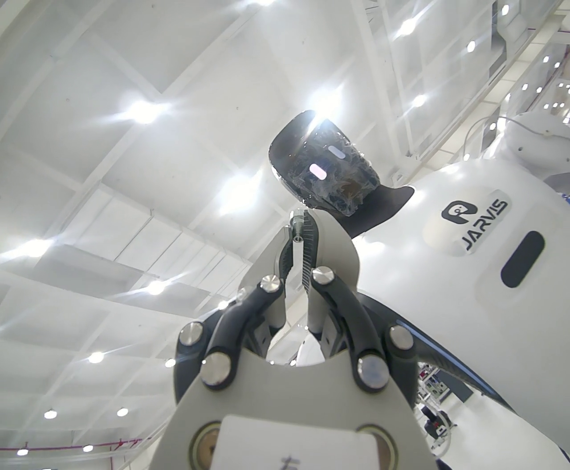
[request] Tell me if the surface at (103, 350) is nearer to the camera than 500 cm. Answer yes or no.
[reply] yes
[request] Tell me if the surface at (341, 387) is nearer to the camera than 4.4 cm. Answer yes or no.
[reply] no
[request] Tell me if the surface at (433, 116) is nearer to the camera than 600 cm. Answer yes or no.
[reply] yes
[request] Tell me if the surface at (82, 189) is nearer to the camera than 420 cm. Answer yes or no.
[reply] yes
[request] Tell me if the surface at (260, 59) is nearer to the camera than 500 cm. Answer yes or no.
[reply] yes
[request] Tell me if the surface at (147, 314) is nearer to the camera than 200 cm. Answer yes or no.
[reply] no
